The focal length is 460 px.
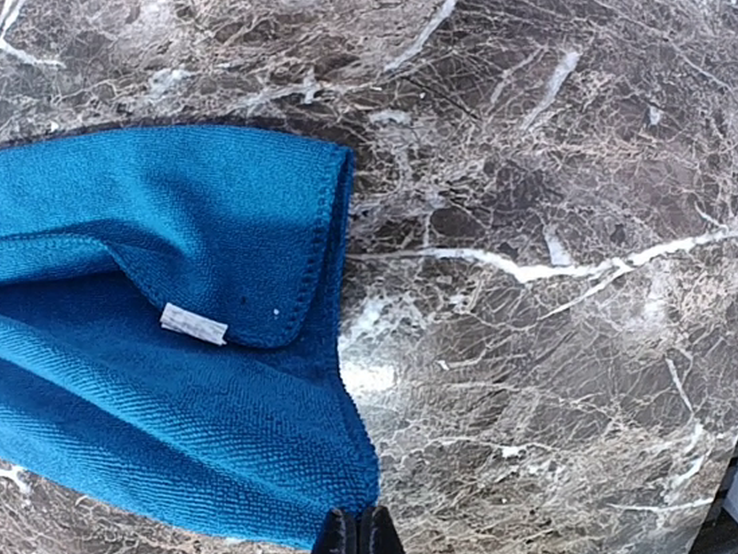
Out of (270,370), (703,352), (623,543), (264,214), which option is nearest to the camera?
(270,370)

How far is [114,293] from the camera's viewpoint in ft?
0.523

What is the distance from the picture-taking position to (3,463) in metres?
0.194

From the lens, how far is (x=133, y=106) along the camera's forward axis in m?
0.157

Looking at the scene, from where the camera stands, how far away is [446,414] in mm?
192

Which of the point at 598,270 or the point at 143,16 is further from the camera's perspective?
the point at 598,270

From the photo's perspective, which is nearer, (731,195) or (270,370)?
(270,370)

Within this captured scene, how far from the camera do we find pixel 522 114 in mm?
164

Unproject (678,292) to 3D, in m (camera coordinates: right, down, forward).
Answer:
(0.145, 0.006, 0.183)

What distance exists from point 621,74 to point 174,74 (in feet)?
0.591

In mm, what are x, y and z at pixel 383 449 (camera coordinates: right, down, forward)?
(7, 76, 195)

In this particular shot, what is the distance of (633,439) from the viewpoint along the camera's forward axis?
0.656 feet

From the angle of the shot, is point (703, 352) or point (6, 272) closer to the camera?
point (6, 272)

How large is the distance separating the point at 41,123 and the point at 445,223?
17.6 cm

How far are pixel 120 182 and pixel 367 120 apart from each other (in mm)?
97

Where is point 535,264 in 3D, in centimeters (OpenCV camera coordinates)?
(6.7, -0.5, 17.8)

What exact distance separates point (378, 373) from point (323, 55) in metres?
0.126

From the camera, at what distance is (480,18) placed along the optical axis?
0.508ft

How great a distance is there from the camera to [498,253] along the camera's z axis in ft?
0.578

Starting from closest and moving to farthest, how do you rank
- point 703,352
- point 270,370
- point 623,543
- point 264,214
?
point 270,370, point 264,214, point 703,352, point 623,543

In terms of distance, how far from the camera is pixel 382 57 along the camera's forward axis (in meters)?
0.158

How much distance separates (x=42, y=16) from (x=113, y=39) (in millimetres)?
44

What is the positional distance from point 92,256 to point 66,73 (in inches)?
3.16
